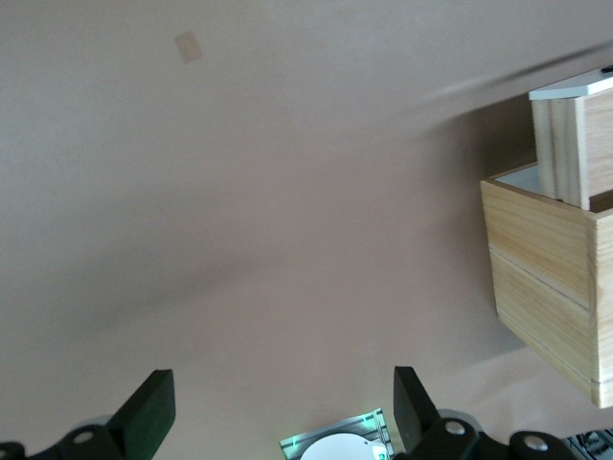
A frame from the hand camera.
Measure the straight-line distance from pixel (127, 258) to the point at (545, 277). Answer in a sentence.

The estimated distance from the point at (545, 277) to pixel (127, 258) is 55.6 centimeters.

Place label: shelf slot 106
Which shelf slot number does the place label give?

The label gives shelf slot 106.

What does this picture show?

A robot gripper's dark fingers reach in from the bottom of the view over a plain, pale surface, with light wooden box-like objects on the right.

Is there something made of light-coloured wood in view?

Yes, on the right side.

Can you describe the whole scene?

Most of the view is a plain, pinkish-grey surface with soft shadows and a small tan square near the top left. Pale wooden box-like pieces stand at the right edge, one sitting partly in or on another. Two dark gripper fingers come in along the bottom, with a shiny, greenish clear-edged object holding a white round shape between them.

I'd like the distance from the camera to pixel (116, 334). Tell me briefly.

The picture puts pixel (116, 334) at a depth of 55.6 centimeters.

